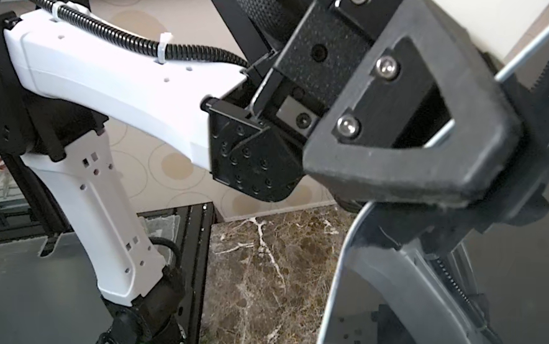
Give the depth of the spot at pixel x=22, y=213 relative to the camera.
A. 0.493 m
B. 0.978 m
B
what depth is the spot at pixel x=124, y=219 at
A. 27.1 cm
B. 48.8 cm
B
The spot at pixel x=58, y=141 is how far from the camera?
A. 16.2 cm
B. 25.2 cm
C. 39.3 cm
C
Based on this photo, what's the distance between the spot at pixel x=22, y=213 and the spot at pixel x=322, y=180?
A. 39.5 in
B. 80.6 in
A
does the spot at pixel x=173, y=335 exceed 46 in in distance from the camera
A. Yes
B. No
B
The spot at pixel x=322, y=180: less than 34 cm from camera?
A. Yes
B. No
A
